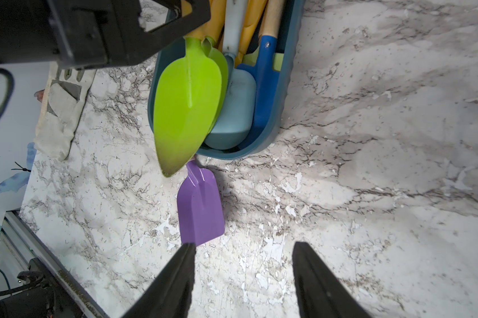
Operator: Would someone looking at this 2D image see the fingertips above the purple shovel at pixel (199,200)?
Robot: no
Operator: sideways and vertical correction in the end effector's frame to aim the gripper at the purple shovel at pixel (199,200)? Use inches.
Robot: 2.2 inches to the left / 3.4 inches down
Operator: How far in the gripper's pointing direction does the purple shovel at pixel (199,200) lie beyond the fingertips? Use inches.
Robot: around 5.5 inches
